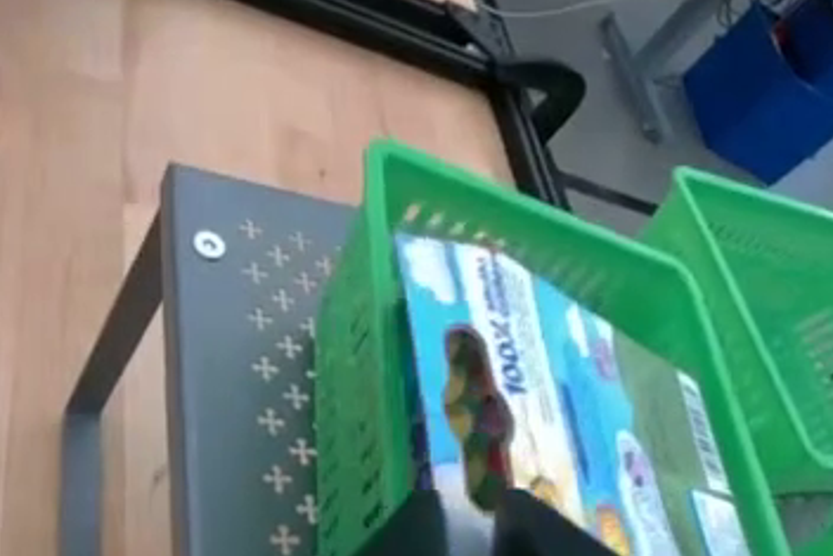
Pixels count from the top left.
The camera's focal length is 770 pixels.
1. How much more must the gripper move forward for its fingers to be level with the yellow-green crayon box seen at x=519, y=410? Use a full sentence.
Along the gripper's pointing direction, the yellow-green crayon box seen at x=519, y=410 lies ahead of the fingertips by 3.4 centimetres.
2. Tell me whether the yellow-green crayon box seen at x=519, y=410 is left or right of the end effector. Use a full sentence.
Horizontally, the yellow-green crayon box seen at x=519, y=410 is offset from the gripper to the right.
